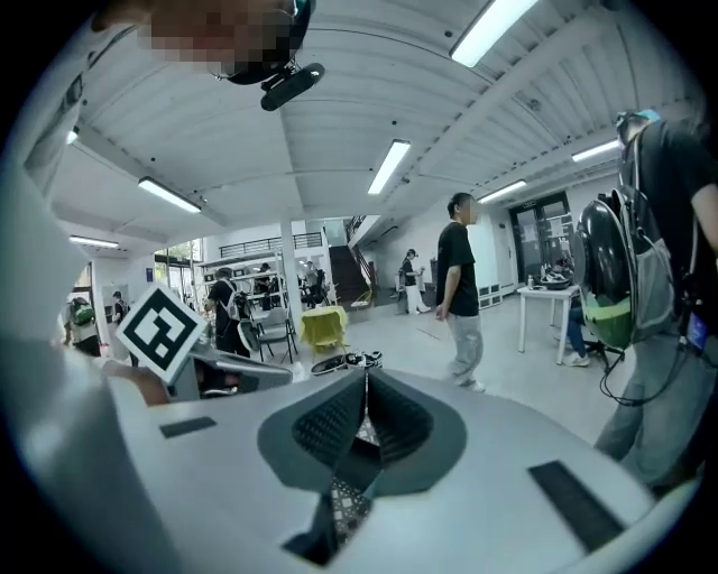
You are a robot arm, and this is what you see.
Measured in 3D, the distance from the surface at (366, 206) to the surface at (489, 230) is 3.35 m.
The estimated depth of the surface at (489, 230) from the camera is 3.83 m.
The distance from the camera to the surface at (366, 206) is 3.98 m.
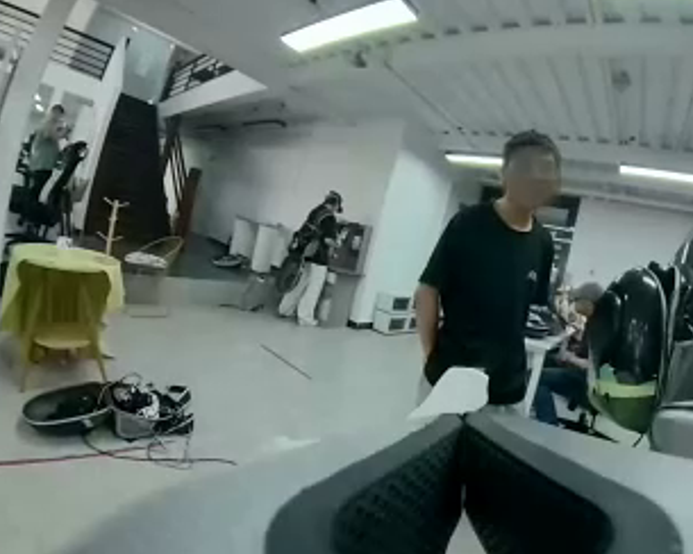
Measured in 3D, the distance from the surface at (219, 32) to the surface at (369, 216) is 2.70 m.
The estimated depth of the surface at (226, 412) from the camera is 2.08 m.
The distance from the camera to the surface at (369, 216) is 4.36 m.
